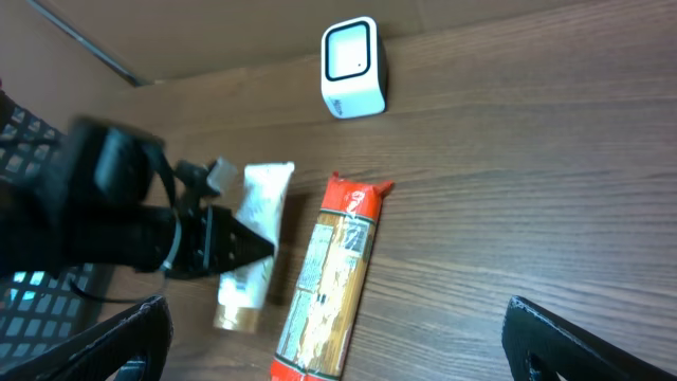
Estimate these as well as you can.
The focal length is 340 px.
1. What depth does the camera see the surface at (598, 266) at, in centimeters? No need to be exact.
Depth: 33cm.
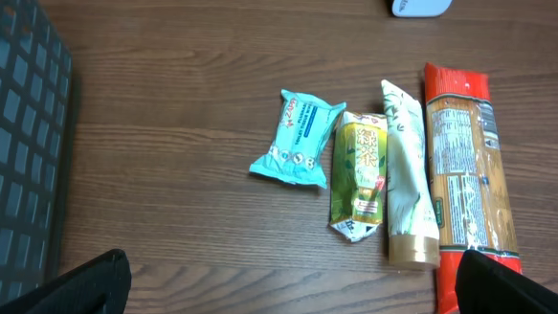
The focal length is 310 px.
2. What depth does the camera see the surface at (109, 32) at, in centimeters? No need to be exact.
Depth: 45cm.
